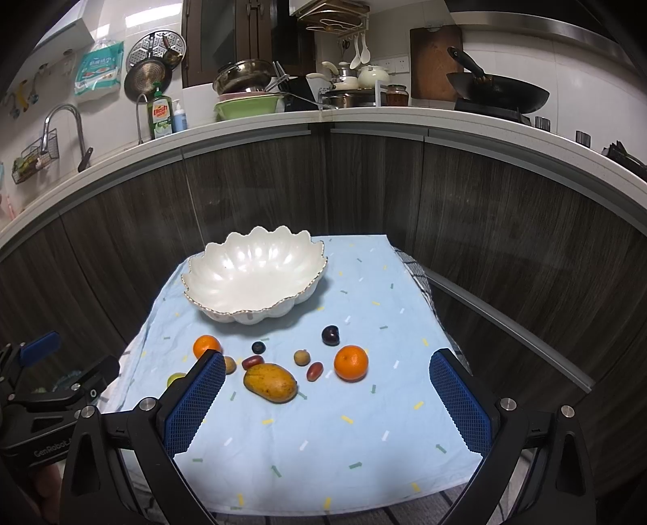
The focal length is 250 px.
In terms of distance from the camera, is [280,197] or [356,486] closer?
[356,486]

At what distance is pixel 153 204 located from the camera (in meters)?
0.522

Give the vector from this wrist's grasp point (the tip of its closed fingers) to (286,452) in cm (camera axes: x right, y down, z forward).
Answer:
(-4.8, 16.4, 10.5)

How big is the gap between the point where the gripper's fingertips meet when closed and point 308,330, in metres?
0.276

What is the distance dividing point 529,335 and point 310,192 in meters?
0.757

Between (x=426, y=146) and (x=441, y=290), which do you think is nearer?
(x=426, y=146)

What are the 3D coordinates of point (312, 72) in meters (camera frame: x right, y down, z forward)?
(-0.083, -1.193, 1.079)

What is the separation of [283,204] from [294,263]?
31.8 cm

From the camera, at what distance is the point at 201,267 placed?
479 mm

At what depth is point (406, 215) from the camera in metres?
0.588

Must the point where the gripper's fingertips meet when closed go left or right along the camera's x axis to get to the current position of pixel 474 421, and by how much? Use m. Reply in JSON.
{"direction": "right", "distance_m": 0.049}

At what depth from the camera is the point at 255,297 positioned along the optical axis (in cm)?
46.2

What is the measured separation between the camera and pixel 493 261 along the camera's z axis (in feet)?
1.409

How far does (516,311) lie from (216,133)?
2.690ft

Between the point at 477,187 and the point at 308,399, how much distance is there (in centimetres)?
47.1

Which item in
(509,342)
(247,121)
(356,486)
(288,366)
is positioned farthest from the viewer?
(247,121)

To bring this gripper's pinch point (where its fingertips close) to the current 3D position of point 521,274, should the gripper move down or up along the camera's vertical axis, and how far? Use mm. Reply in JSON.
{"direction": "up", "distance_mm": 45}

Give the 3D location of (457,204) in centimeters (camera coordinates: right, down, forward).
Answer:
(27.2, -15.5, 45.5)

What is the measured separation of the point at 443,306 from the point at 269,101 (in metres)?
0.959

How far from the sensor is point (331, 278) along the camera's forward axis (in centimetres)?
51.0

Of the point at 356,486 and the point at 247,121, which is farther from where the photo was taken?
the point at 247,121

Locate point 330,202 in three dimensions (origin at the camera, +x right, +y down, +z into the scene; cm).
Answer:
(1.3, -26.2, 84.0)

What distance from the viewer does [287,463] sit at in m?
0.222

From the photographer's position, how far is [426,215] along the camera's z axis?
537mm

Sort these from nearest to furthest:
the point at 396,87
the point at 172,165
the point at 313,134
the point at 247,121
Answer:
the point at 172,165 → the point at 247,121 → the point at 313,134 → the point at 396,87

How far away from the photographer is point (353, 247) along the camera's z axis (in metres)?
0.602

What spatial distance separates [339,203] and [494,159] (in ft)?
1.728
